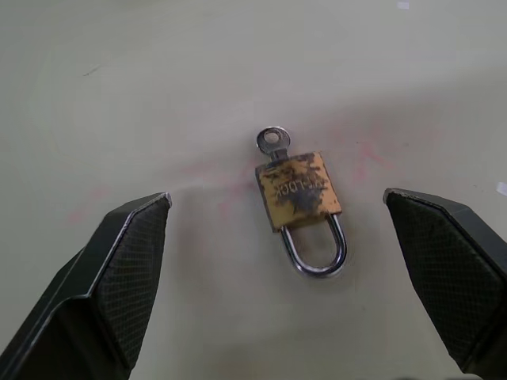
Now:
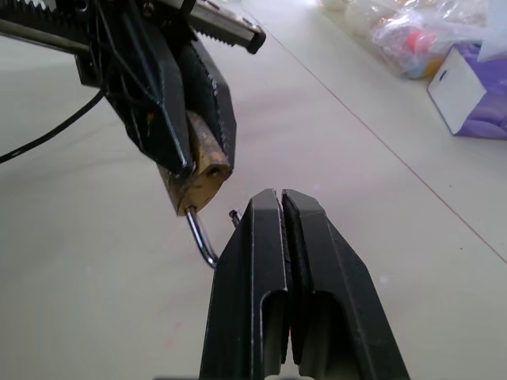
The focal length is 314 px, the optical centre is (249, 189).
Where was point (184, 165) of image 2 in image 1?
moved
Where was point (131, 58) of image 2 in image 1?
moved
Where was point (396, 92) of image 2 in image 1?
out of view
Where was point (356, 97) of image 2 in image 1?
out of view
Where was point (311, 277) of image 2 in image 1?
on the gripper
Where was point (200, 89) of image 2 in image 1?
moved
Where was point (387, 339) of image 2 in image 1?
on the gripper
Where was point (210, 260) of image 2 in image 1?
on the gripper
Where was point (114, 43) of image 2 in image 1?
moved
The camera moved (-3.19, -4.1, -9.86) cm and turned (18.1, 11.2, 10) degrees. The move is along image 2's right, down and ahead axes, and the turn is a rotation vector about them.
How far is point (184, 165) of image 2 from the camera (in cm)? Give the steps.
Same point in image 1: it moved, so can't triangulate
Depth by eye ≈ 8.7 cm
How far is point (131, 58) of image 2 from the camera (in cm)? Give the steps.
Same point in image 1: it moved, so can't triangulate
Depth by eye ≈ 9.6 cm
